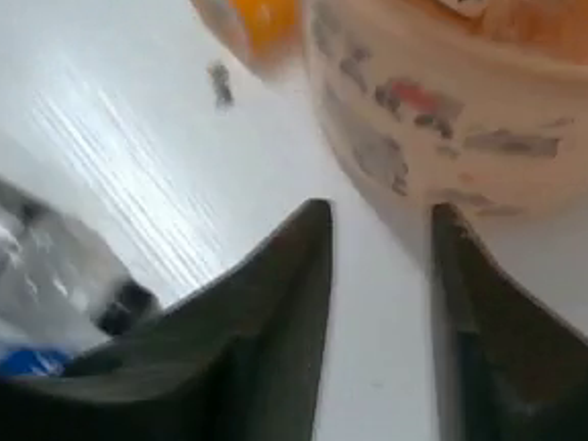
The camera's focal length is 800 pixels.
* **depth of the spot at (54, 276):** 17 in.
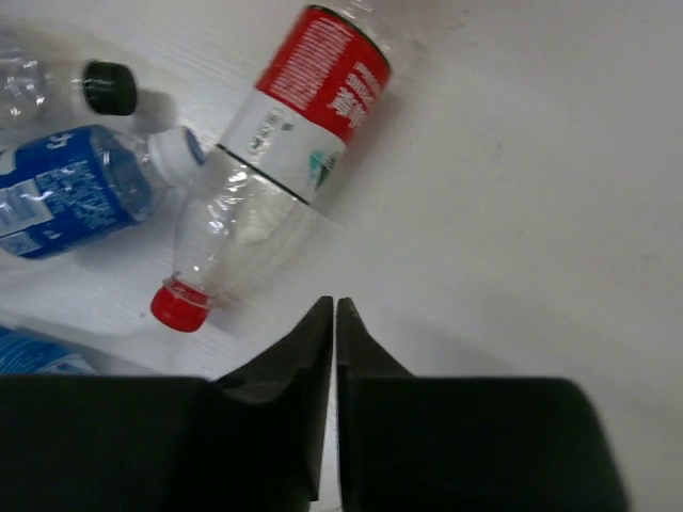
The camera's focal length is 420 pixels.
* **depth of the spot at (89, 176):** 9 in.
